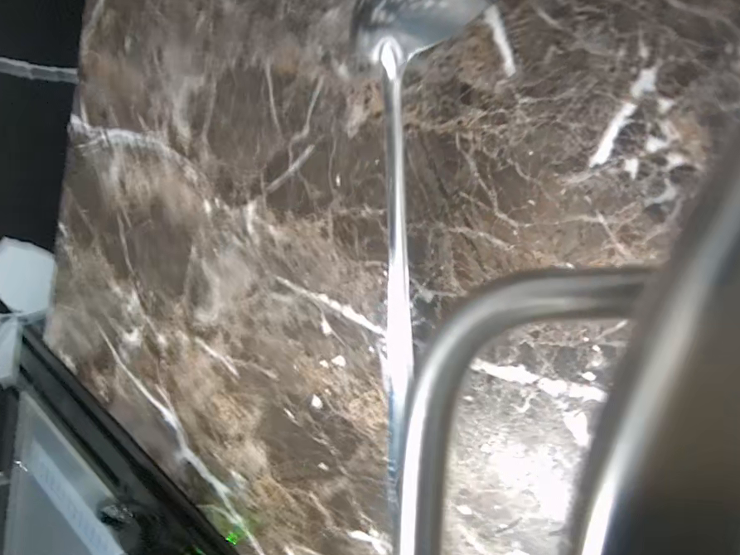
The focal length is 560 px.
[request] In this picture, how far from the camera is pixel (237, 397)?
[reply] 374 mm
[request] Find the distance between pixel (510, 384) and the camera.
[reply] 250 mm
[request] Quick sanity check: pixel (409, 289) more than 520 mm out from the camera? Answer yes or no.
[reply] no
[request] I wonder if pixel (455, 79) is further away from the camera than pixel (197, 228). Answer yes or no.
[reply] no
